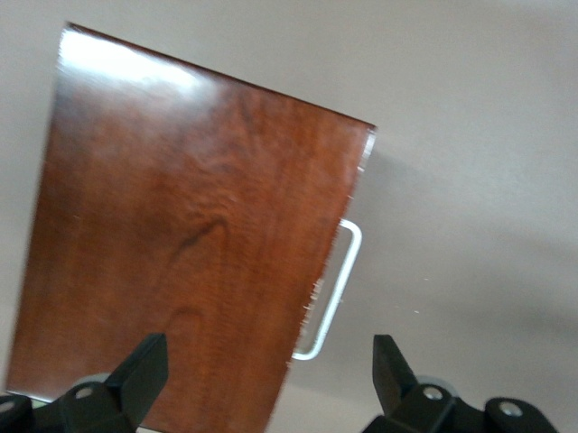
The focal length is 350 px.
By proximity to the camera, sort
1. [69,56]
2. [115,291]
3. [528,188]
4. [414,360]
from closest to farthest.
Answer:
[69,56] → [115,291] → [528,188] → [414,360]

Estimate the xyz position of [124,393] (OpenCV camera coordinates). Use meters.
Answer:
(-0.056, 0.058, 0.115)

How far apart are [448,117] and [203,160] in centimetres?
36.7

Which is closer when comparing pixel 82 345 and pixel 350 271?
pixel 82 345

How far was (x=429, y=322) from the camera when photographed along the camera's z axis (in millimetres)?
552

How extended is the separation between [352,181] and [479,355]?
449mm

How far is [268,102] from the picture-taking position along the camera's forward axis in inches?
11.07

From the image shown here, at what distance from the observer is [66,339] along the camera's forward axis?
0.324 meters

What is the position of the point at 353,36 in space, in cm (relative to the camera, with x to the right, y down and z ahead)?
(8.3, -24.7, 46.7)

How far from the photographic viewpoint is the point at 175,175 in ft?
0.960

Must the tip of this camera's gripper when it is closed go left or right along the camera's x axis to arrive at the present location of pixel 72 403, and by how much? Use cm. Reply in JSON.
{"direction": "left", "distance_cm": 5.4}

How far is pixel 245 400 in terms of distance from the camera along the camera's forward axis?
33.7cm

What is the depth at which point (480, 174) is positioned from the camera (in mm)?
506

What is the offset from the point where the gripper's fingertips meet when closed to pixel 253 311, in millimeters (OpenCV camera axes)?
(-25, 21, 154)

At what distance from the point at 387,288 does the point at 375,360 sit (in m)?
0.413

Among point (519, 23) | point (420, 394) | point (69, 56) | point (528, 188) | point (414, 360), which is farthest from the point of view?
point (414, 360)

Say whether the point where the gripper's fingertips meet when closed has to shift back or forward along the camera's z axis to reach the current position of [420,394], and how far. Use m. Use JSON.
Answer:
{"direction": "back", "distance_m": 0.058}

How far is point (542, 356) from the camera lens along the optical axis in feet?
1.858

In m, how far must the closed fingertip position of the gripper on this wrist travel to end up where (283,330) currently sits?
0.163

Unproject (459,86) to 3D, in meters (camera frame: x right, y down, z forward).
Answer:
(0.232, -0.186, 0.481)

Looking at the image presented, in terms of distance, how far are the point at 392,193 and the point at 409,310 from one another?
7.45 inches

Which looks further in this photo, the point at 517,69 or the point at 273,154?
the point at 517,69

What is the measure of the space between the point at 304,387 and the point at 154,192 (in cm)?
43.2

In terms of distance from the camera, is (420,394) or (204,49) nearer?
(420,394)

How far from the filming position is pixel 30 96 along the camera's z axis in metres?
0.483

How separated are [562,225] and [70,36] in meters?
0.650

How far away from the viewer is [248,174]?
293 millimetres
